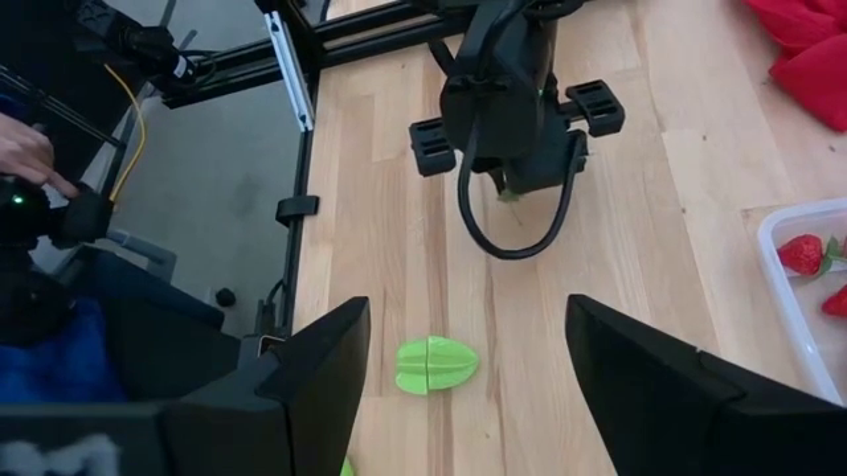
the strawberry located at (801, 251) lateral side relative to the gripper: right
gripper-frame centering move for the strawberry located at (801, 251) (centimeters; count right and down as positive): (29.9, 7.5)
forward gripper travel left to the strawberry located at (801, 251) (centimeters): 22.7
